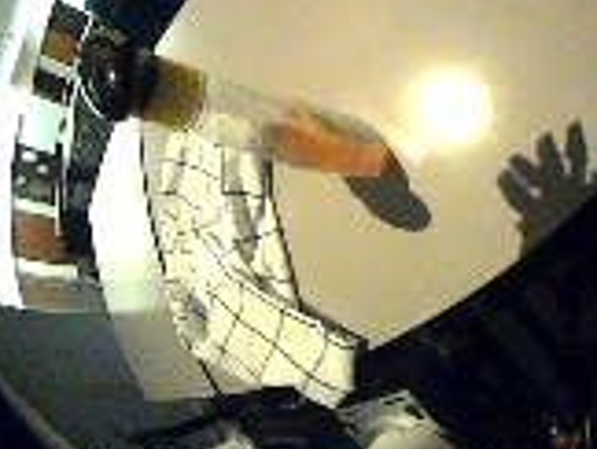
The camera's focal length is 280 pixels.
Of the spot at (281,222) and the spot at (510,49), the camera is farther from the spot at (281,222).
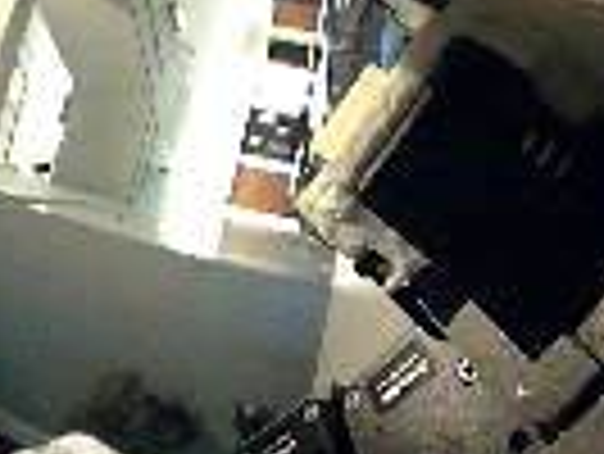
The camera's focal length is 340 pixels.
Of the spot at (143,47) and the spot at (61,288), the camera is farther from the spot at (143,47).
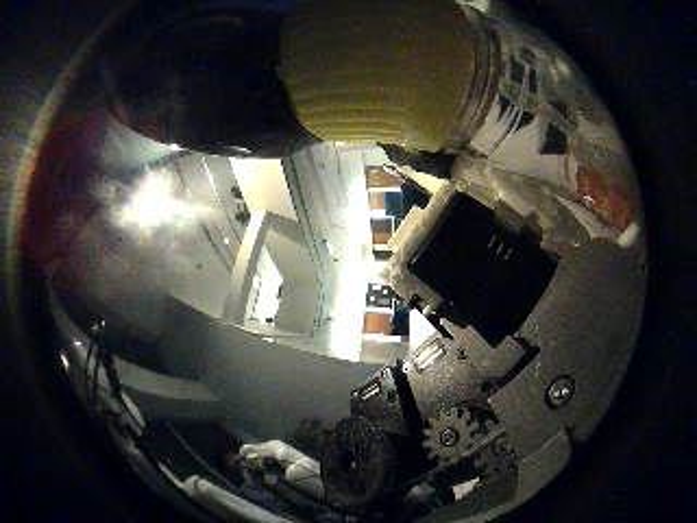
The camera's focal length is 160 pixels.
Of the spot at (273,177) and the spot at (332,360), the camera is farther from the spot at (273,177).
